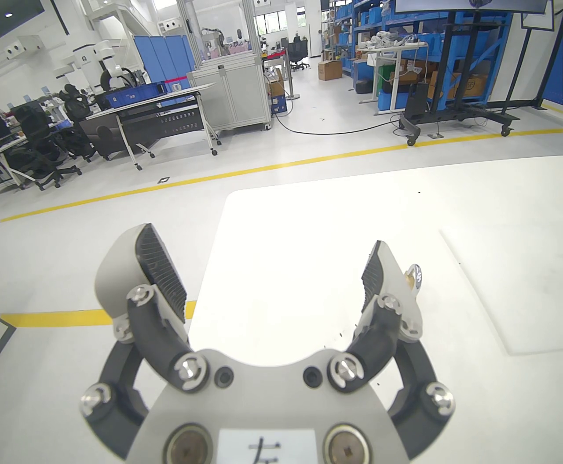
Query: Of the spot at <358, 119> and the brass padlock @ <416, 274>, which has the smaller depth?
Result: the brass padlock @ <416, 274>
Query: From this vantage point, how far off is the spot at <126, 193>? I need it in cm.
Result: approximately 232.8 centimeters
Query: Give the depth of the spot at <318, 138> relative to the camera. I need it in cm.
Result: approximately 254.2 centimeters
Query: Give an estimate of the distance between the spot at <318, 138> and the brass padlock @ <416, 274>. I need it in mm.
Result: approximately 2623 millimeters
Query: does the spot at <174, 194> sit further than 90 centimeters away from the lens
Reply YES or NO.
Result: YES
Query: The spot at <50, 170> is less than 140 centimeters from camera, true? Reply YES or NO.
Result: NO
